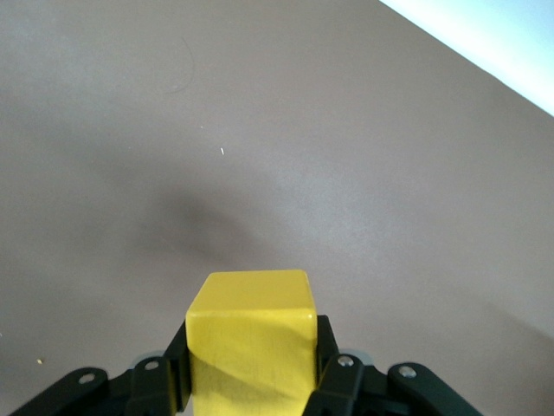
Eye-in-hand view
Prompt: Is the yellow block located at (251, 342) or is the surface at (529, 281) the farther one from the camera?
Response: The surface at (529, 281).

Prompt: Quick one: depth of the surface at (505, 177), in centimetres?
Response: 34.1 cm.

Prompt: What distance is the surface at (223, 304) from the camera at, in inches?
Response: 5.3 in.

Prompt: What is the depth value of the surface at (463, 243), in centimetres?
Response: 34.2 cm.

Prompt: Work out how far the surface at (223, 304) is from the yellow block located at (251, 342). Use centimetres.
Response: 1.9 cm.

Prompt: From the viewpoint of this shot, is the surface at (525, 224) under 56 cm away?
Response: Yes.

